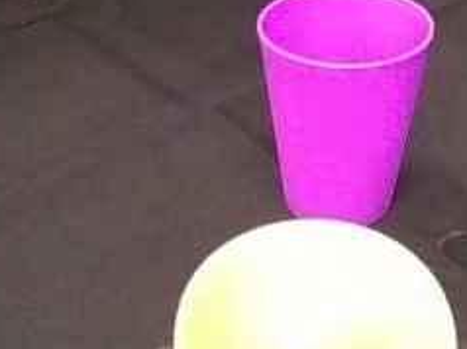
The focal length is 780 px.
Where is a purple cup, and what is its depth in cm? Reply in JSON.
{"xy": [346, 48], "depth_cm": 31.7}
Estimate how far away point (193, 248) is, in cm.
30.4
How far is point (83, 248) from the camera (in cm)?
30.5
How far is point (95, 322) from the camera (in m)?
0.27
